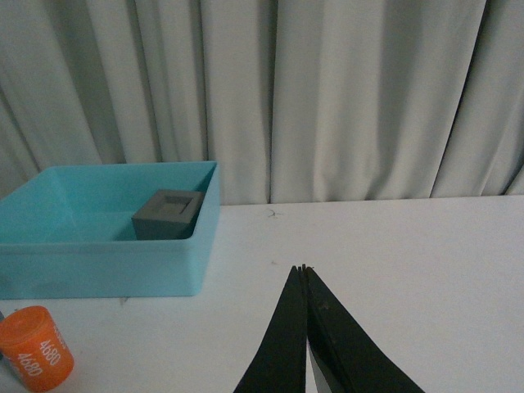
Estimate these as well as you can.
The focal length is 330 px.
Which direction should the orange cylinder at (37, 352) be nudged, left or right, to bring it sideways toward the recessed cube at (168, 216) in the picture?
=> right
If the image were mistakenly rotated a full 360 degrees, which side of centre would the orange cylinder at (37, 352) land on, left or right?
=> left
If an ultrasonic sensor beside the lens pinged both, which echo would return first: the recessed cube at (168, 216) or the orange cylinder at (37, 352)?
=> the orange cylinder
